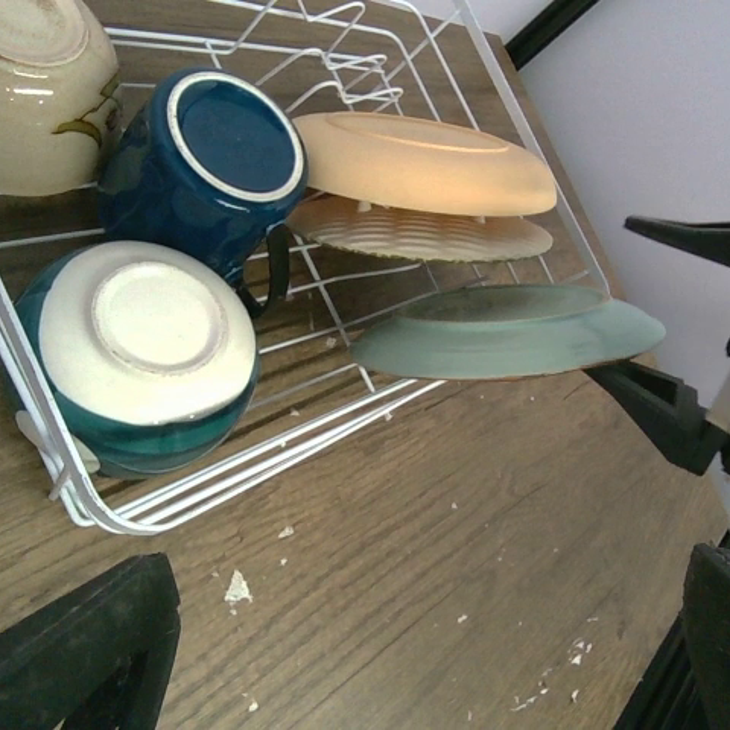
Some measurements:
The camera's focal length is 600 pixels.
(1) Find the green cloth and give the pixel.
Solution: green cloth not found
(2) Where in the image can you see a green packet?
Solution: green packet not found
(3) Locate the dark blue mug and estimate the distance from the camera (millimetres).
Solution: x=215, y=145, 281 mm
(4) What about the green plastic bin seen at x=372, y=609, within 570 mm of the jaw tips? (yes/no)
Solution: no green plastic bin visible
